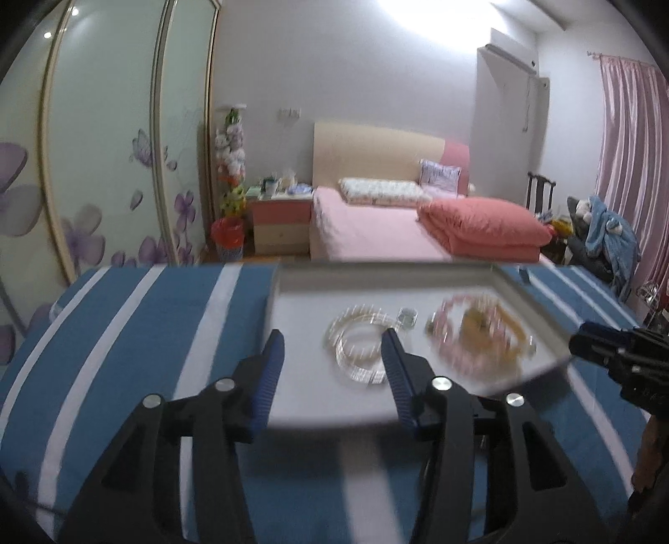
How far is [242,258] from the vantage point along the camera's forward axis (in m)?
1.901

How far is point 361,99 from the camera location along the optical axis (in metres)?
1.784

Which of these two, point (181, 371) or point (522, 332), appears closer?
point (181, 371)

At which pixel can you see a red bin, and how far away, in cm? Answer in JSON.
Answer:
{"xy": [228, 237], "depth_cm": 174.1}

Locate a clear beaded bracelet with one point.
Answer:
(362,347)

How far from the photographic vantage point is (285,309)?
27.6 centimetres

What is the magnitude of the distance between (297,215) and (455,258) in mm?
1166

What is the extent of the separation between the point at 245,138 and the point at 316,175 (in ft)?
2.237

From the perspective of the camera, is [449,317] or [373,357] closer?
[373,357]

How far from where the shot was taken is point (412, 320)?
0.271m

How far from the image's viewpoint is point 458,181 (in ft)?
6.946

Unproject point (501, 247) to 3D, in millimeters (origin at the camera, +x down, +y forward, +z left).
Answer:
(-132, 1127, -875)

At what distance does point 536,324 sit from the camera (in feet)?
0.829

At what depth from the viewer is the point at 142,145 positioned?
0.889 metres

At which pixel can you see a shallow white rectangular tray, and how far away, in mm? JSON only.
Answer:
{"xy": [293, 356], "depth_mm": 220}

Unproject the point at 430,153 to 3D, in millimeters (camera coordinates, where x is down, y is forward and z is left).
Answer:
(-1065, 2013, -866)

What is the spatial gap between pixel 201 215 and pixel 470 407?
212.0 cm

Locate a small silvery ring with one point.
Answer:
(407, 316)

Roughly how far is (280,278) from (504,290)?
12.50 inches

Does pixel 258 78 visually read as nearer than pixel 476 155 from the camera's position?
Yes

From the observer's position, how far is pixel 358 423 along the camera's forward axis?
13.5cm
